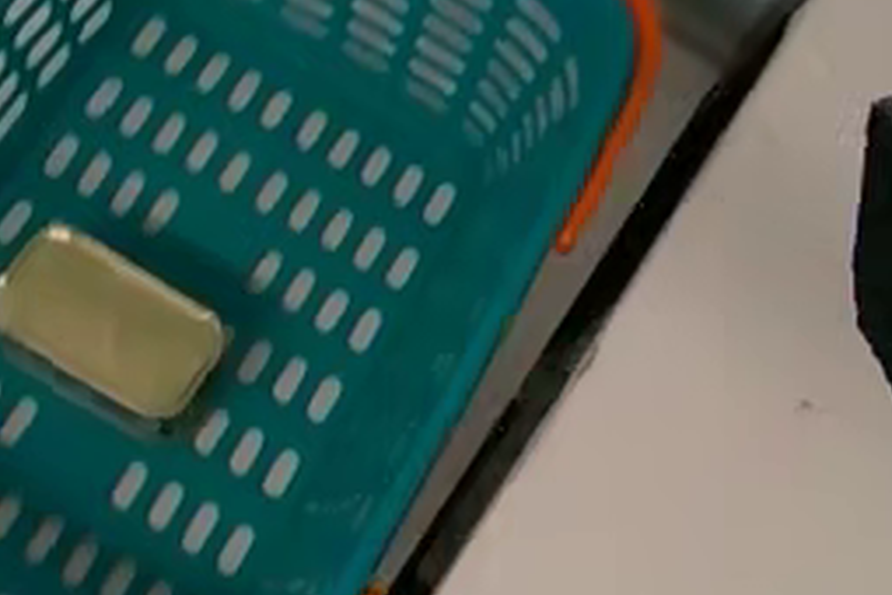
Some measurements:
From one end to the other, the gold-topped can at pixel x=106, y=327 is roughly 3.7 in.
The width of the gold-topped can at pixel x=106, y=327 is 2.1 in.
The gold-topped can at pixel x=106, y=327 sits 22.1 in from the camera.
